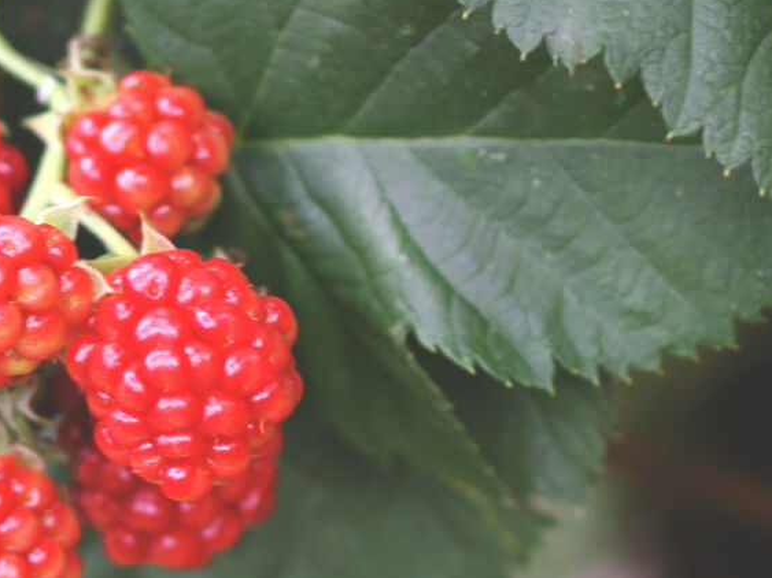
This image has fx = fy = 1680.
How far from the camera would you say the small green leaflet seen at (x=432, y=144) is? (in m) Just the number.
0.119

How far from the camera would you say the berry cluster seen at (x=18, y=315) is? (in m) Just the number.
0.098

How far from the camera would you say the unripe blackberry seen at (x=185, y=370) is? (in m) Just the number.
0.098

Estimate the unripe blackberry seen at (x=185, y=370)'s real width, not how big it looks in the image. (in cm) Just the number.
1.5

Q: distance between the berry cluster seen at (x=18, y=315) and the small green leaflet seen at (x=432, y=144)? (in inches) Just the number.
1.3

